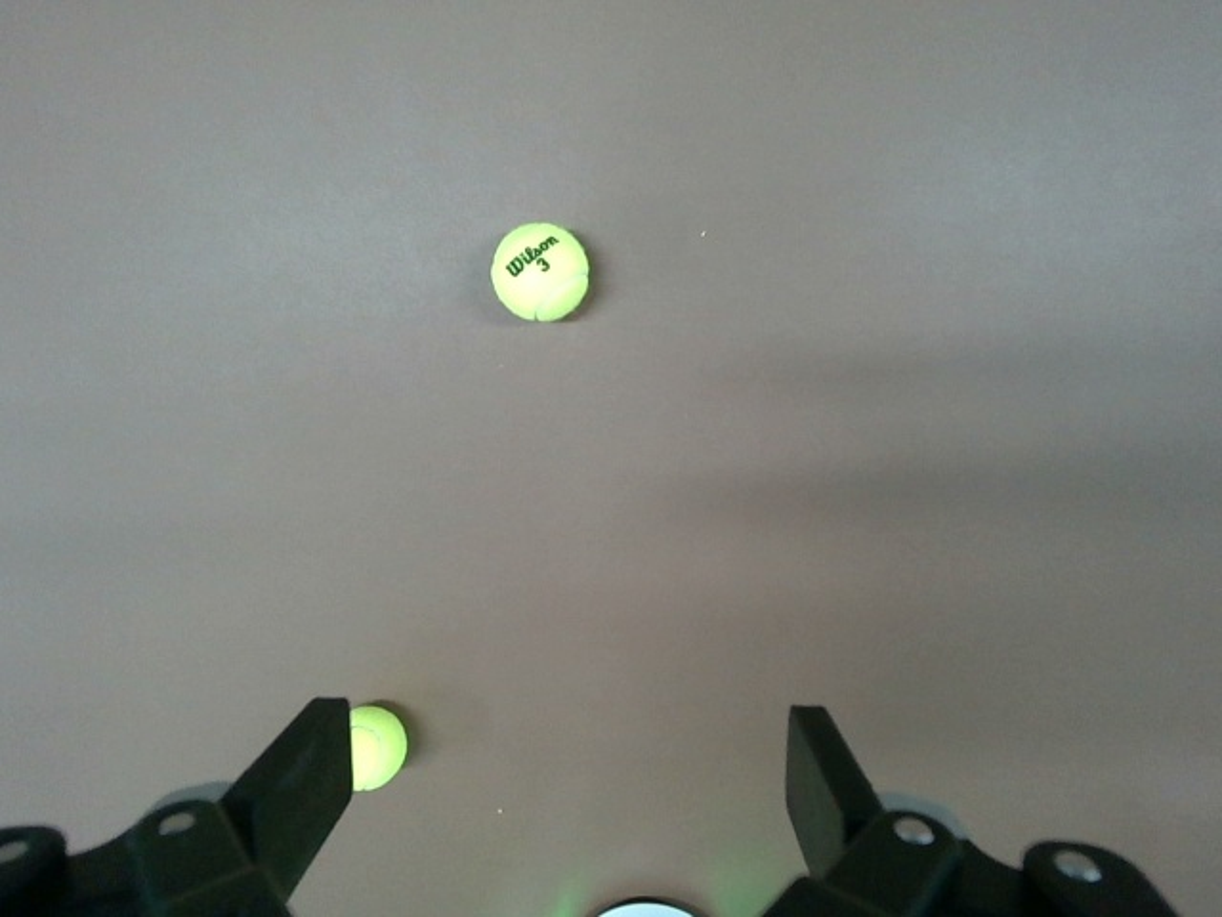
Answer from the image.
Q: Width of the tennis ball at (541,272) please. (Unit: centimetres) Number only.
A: 6.7
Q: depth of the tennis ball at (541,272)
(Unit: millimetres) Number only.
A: 501
